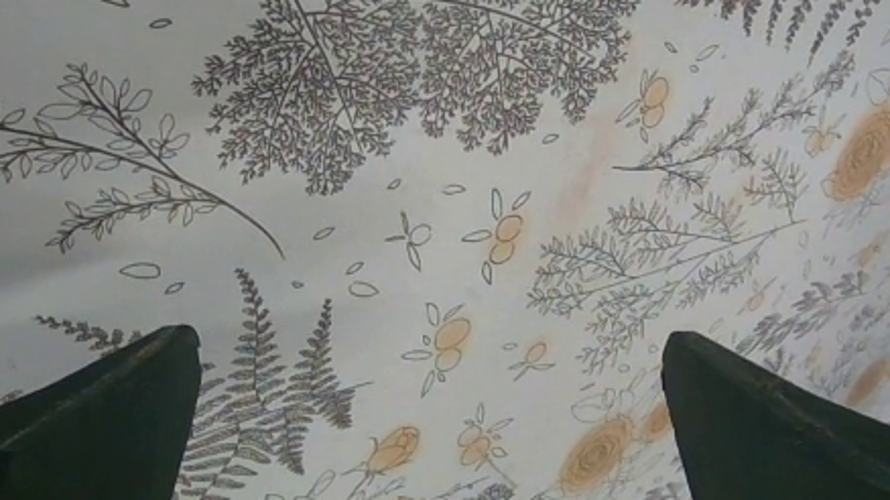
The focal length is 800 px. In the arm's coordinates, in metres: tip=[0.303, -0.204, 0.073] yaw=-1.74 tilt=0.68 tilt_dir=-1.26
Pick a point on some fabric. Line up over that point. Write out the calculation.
Fabric: at (446, 80)
Spot straight below the gripper: (293, 221)
Offset right in the image ≈ 0.042 m
Offset up in the image ≈ 0.026 m
Image right, in the arm's axes = (cos(yaw), sin(yaw)) = (cos(-1.74), sin(-1.74)) = (-0.168, -0.986)
Image up, in the arm's axes = (-sin(yaw), cos(yaw)) = (0.986, -0.168)
Move = offset right * image right + offset up * image up = 0.042 * (-0.168, -0.986) + 0.026 * (0.986, -0.168) = (0.019, -0.046) m
New position = tip + move = (0.303, -0.204) + (0.019, -0.046) = (0.322, -0.250) m
Distance to move = sqrt(0.019^2 + (-0.046)^2) = 0.050 m
Lined up already (within 0.02 m)? 0.050 >= 0.02, so no
